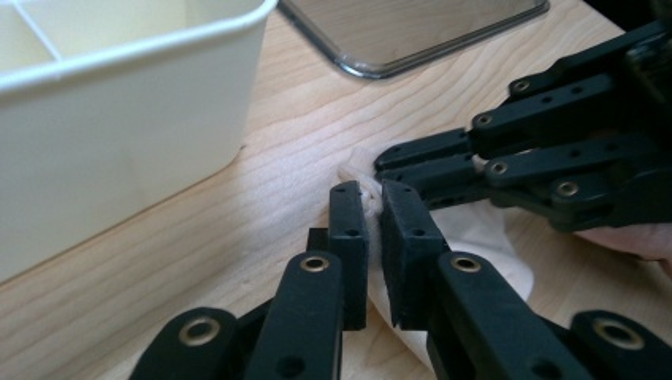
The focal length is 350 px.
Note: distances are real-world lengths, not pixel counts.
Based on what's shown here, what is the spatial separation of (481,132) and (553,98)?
1.24 inches

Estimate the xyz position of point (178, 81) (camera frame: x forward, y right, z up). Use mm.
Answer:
(91, -42, 29)

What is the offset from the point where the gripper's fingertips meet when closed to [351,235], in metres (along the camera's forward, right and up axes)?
(-0.035, -0.006, -0.003)

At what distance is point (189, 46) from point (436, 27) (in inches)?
9.51

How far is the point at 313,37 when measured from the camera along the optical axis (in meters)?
0.220

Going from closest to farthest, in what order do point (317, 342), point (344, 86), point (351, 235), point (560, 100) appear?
point (317, 342) < point (351, 235) < point (560, 100) < point (344, 86)

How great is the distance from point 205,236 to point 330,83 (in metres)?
0.117

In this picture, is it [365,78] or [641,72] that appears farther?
[365,78]

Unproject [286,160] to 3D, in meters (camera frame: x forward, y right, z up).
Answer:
(0.167, -0.024, 0.014)

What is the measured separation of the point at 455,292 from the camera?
6.0 cm

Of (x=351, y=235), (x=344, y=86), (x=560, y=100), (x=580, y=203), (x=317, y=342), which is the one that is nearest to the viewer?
(x=317, y=342)

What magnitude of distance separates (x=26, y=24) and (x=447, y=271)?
0.463ft

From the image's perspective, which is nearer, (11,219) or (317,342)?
(317,342)

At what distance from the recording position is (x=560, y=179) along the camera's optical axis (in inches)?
4.65

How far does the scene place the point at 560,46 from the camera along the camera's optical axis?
32.3 centimetres

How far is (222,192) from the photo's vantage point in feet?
0.488

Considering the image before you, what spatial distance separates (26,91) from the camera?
65 mm

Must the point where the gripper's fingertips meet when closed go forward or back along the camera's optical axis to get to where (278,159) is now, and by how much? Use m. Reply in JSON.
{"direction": "forward", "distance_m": 0.052}

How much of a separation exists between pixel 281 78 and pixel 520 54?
0.218m

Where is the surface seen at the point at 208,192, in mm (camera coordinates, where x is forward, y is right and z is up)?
(147, -55, -1)

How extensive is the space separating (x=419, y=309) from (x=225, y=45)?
0.272 feet

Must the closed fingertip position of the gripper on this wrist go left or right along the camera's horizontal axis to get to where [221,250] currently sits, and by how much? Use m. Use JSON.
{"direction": "left", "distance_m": 0.055}

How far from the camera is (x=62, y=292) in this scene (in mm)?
114

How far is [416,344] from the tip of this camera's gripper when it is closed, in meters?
0.044

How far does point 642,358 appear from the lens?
47 millimetres

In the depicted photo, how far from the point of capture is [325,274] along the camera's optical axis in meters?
0.067

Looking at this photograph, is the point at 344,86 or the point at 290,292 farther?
the point at 344,86
